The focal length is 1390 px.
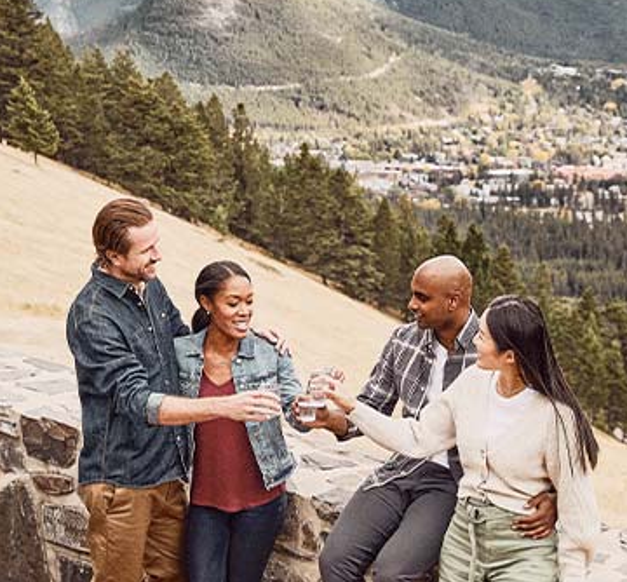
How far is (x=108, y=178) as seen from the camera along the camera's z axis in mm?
68599

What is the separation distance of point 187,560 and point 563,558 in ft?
4.83

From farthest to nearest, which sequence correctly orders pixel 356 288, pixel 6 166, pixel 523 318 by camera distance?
pixel 356 288
pixel 6 166
pixel 523 318

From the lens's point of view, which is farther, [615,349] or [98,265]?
[615,349]

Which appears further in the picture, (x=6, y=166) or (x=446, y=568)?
(x=6, y=166)

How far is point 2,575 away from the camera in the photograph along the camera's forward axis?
20.3 feet

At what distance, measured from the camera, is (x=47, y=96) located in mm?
67558

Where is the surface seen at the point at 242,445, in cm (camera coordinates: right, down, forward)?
(-25, 55, 496)

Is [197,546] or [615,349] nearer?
[197,546]

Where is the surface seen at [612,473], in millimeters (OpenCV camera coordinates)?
(6333, 3867, 30306)

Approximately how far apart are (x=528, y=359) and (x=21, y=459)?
8.41 feet

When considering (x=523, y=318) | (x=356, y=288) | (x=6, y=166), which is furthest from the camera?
(x=356, y=288)

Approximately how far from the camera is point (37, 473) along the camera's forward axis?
5951 mm

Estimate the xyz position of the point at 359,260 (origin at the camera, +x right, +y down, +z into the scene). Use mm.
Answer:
(2446, -1633, 74851)

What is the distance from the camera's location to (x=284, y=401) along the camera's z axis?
5050mm

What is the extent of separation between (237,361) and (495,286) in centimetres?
7287

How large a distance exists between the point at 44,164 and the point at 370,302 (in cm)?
2034

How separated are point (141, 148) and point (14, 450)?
63501mm

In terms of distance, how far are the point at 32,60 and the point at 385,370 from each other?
6580cm

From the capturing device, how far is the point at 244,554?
4.98m

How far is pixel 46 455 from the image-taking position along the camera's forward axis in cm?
591

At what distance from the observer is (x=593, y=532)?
14.0ft

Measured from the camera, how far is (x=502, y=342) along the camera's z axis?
4397 mm
